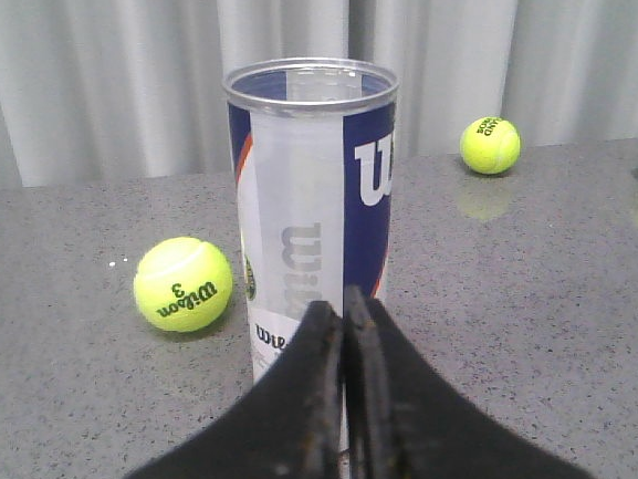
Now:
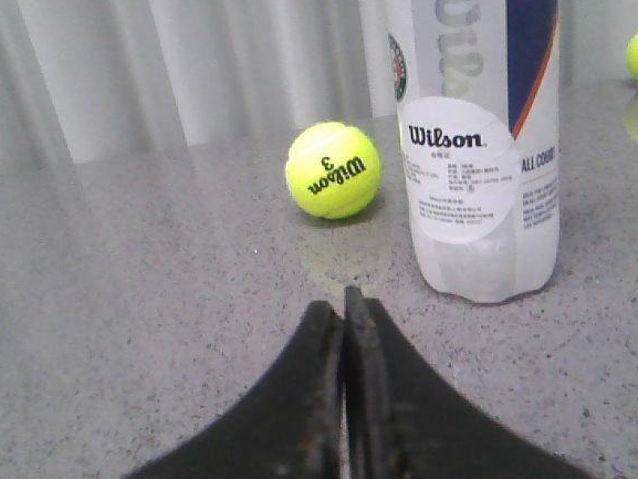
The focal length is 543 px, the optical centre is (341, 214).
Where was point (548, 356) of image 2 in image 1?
out of view
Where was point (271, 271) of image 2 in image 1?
[113, 407]
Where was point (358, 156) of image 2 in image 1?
[211, 281]
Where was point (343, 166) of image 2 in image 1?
[194, 292]
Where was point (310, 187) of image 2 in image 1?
[159, 310]
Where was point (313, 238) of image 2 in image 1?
[160, 357]
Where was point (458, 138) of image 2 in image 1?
hidden
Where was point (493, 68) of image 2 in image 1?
[331, 301]
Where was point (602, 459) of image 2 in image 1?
out of view
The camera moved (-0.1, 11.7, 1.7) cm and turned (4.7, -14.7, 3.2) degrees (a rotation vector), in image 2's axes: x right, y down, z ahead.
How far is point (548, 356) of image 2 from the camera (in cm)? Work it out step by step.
In image 1: out of view, so can't triangulate
Estimated depth ≈ 23.2 cm
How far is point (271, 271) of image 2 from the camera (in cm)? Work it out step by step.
In image 1: (113, 407)
Lens distortion: small
Without the rotation = (113, 407) rotated by (-4.7, 14.7, -3.2) degrees = (271, 452)
Shift in y = 452 − 271 = 181 px
Pixels from centre = 452 − 214 = 238 px
Depth = (focal length × move down − pixels from centre × move ahead) / shift = (543 × 11.7 − 238 × 1.7) / 181 = (6353.1 − 404.6) / 181 = 5948.5 / 181 = 32.9 cm
